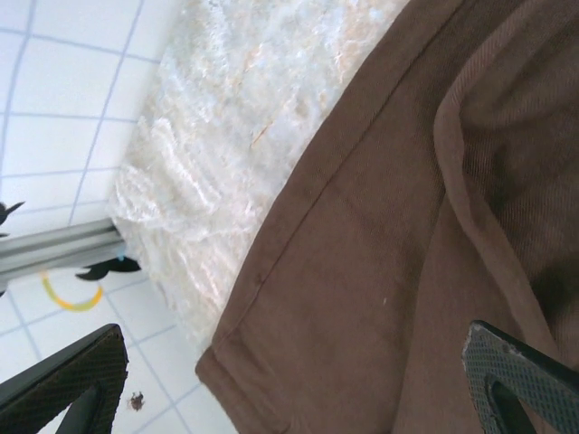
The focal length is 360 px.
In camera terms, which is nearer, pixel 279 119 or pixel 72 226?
pixel 279 119

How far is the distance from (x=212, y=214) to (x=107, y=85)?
0.501ft

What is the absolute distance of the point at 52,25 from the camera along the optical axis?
256 millimetres

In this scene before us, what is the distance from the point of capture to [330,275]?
0.875ft

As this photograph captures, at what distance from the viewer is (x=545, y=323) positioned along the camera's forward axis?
0.539 ft

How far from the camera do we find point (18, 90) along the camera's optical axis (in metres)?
0.278

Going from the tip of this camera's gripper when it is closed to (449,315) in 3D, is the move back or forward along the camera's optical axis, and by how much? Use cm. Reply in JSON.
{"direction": "forward", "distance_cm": 10.3}

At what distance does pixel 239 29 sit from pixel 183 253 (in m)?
0.223

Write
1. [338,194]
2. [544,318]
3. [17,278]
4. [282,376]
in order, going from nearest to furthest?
[544,318] → [338,194] → [282,376] → [17,278]

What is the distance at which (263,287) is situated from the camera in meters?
0.304

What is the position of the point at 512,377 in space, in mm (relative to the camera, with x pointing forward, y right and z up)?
(74, 47, -33)

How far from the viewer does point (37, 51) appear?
263 millimetres

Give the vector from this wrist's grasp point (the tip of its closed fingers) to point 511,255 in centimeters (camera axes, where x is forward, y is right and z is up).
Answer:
(7.3, 10.6, 1.6)

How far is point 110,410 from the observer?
0.088 metres

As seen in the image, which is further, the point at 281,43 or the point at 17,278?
the point at 17,278

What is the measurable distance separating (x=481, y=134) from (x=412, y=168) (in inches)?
1.79

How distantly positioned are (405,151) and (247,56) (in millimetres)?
144

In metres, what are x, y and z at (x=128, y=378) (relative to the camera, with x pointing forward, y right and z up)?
(0.410, -0.186, -0.185)

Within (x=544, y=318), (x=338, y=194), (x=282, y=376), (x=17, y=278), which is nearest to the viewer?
(x=544, y=318)

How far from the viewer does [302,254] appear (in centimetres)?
27.5

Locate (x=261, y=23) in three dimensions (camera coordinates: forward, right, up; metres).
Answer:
(0.256, -0.020, 0.143)

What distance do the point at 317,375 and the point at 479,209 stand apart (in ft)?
0.642

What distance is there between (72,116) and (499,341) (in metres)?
0.372

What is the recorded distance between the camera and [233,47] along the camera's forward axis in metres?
0.276

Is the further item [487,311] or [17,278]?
[17,278]

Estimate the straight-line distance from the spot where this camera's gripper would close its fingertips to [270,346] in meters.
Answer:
0.240

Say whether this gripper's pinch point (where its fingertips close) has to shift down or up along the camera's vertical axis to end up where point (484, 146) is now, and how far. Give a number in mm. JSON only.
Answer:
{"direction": "up", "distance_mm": 70}
